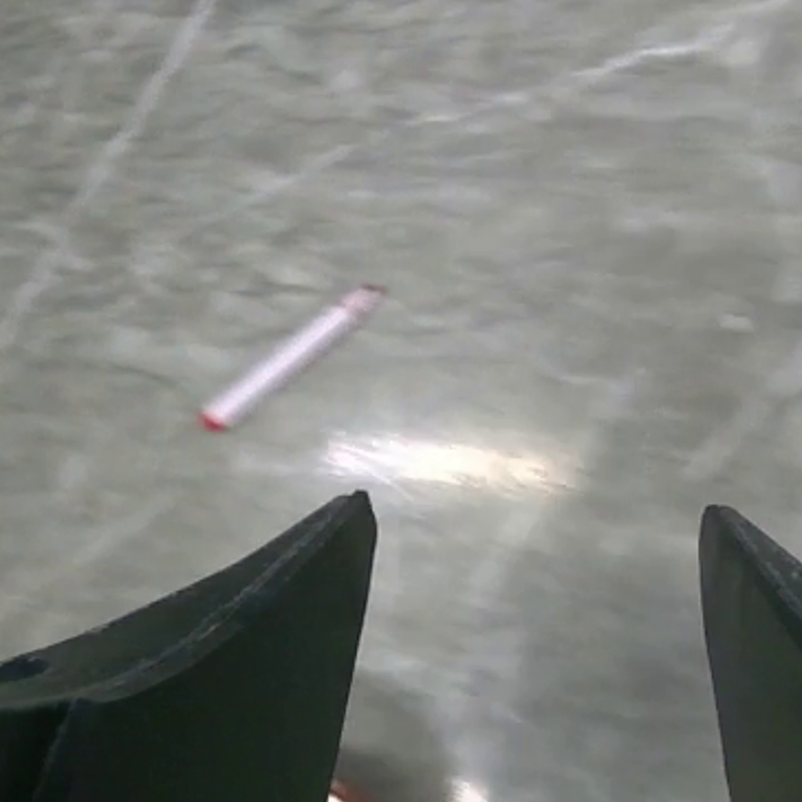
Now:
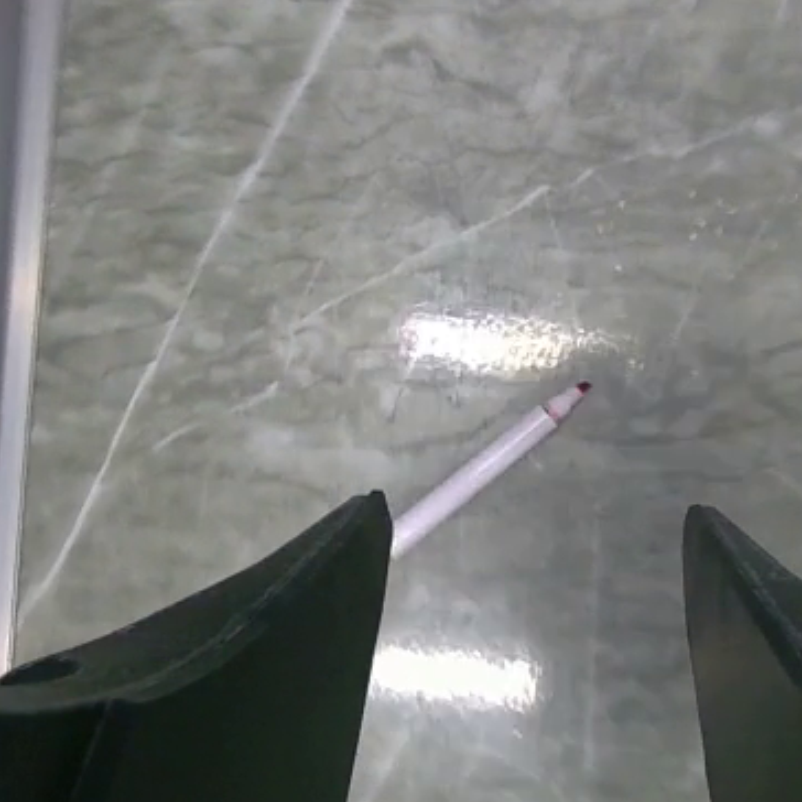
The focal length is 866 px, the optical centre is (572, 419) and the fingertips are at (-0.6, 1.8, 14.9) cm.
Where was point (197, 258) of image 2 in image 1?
[75, 203]
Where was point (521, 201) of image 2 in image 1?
[330, 156]
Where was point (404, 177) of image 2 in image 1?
[240, 140]
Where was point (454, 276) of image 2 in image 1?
[278, 212]
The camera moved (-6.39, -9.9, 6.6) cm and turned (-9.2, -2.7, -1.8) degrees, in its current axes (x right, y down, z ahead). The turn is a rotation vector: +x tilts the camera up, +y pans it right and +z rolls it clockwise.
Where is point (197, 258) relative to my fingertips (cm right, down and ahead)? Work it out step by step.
Match in image 1: (75, 203)
Lens distortion: small
Without the rotation = (75, 203) rotated by (9.2, 2.7, 1.8) degrees = (111, 40)
Disparity in y = 40 - 258 = -218 px
Pixels from centre = 40 - 419 = -379 px
Depth = (focal length × move down - pixels from centre × move ahead) / disparity = (866 × (-9.9) - (-379) × 6.6) / (-218) = (-8573.4 - (-2501.4)) / (-218) = -6072 / (-218) = 27.9 cm
Right of the camera = (x - centre x) × depth / focal length = (197 - 572) × 27.9 / 866 = -12.1 cm
Down from the camera = (y - centre y) × depth / focal length = (258 - 419) × 27.9 / 866 = -5.2 cm
Offset = (right, down, depth) - fingertips = (-12.1, -5.2, 27.9) - (-0.6, 1.8, 14.9) = (-11.5, -7.0, 13.0) cm
Is that point where the fingertips would close? no
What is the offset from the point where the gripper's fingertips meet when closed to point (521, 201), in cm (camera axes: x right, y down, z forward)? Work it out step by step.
Match in image 1: (330, 156)
Lens distortion: small
Without the rotation = (330, 156) rotated by (9.2, 2.7, 1.8) degrees = (370, -8)
Disparity in y = -8 - 201 = -209 px
Pixels from centre = -8 - 419 = -427 px
Depth = (focal length × move down - pixels from centre × move ahead) / disparity = (866 × (-9.9) - (-427) × 6.6) / (-209) = (-8573.4 - (-2818.2)) / (-209) = -5755.2 / (-209) = 27.5 cm
Right of the camera = (x - centre x) × depth / focal length = (521 - 572) × 27.5 / 866 = -1.6 cm
Down from the camera = (y - centre y) × depth / focal length = (201 - 419) × 27.5 / 866 = -6.9 cm
Offset = (right, down, depth) - fingertips = (-1.6, -6.9, 27.5) - (-0.6, 1.8, 14.9) = (-1.0, -8.7, 12.6) cm
Is that point where the fingertips would close? no
